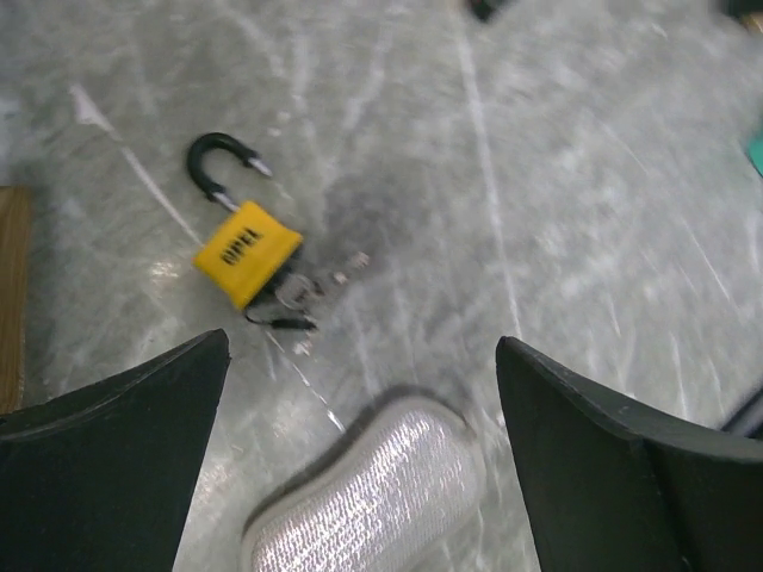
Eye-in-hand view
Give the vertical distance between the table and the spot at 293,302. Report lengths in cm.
Its height is 1.7 centimeters.
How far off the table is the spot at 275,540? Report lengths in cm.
It's 1.5 centimeters up.
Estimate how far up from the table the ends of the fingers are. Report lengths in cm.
The tips are 12.4 centimeters up.
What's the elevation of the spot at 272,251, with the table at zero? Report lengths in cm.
Its height is 2.8 centimeters.
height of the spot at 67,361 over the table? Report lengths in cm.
It's 0.0 centimeters up.
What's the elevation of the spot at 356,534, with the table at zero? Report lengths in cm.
Its height is 1.6 centimeters.
